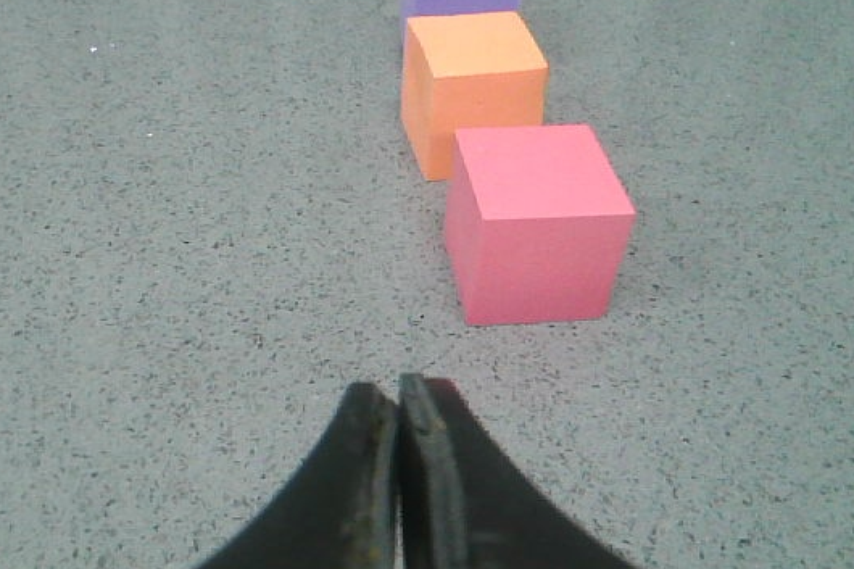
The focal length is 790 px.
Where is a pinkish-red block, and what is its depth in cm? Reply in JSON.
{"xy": [540, 211], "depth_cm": 29.9}
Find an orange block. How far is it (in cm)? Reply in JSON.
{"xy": [476, 70], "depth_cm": 37.2}
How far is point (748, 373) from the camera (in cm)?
32.3
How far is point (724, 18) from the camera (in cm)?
55.8
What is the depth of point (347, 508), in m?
0.078
